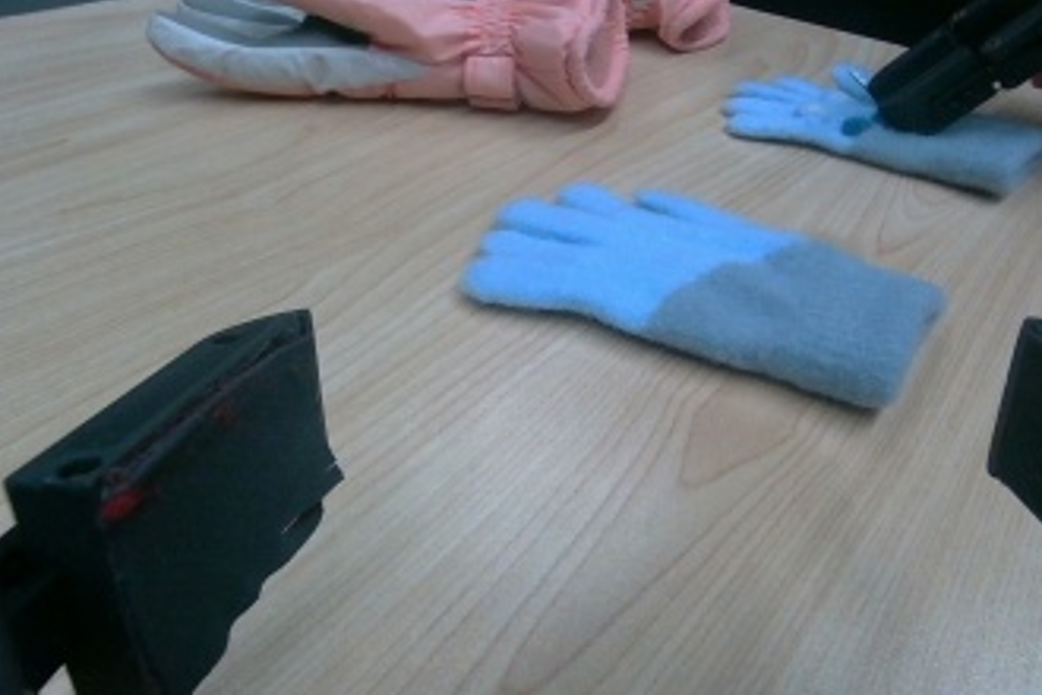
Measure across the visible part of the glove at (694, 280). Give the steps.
Actual span ≈ 13.1 cm
Edge pixels: (498, 226), (921, 343)
Apparent span = √((921 - 498)² + (343 - 226)²) = 439 px
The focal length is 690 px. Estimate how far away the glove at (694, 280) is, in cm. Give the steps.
Depth = focal length · actual span / apparent span = 690 · 13.1 / 439 = 20.6 cm
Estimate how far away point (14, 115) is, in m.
0.290
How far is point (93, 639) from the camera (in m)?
0.058
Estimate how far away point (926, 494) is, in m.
0.158
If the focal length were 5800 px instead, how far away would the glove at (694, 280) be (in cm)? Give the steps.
Depth = focal length · actual span / apparent span = 5800 · 13.1 / 439 = 173.1 cm
